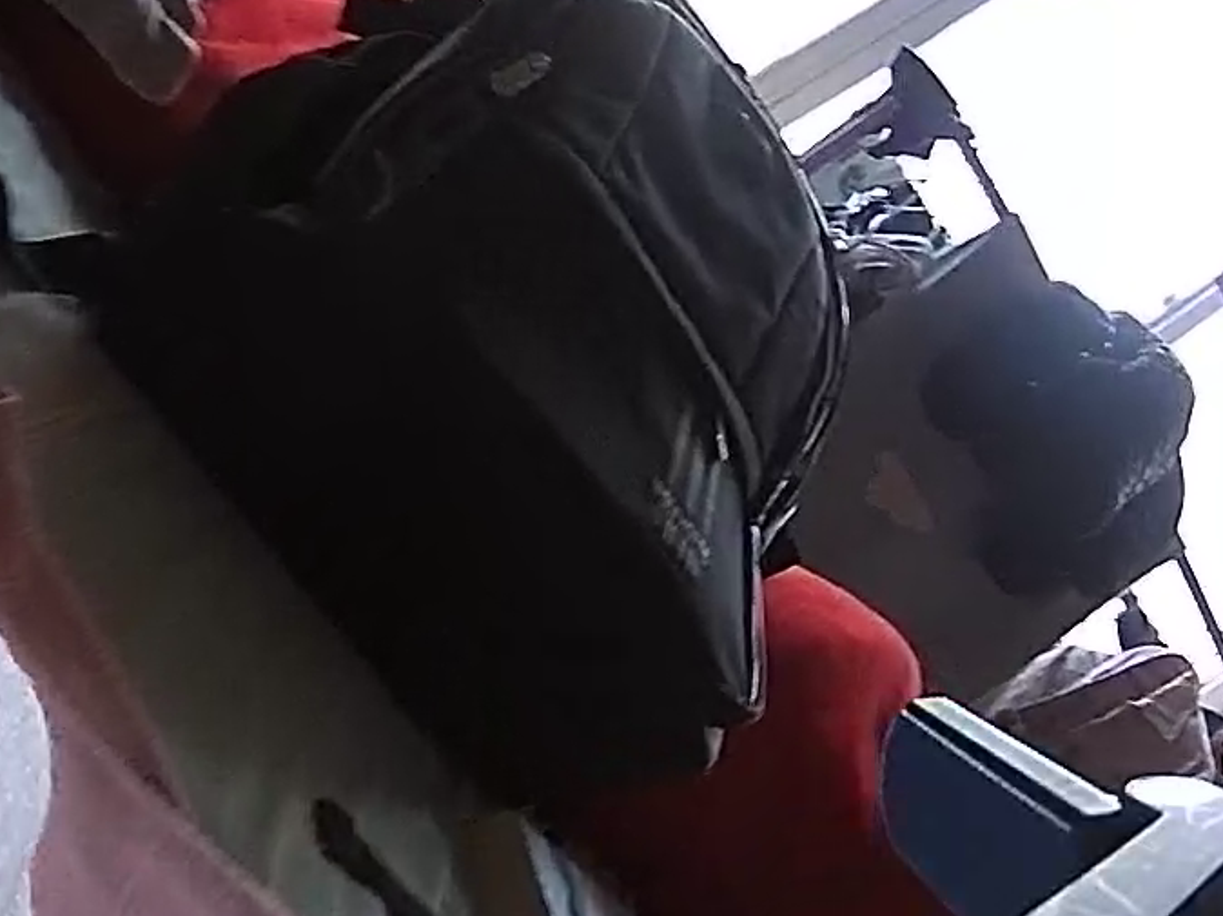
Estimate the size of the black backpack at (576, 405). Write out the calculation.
Real size ≈ 31.8 cm
Opposite edges: (303, 58), (761, 640)
Size in pixels = √((761 - 303)² + (640 - 58)²) = 741 px
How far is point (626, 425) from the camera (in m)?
0.530
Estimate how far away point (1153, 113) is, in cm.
240.3
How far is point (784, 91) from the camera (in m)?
2.449
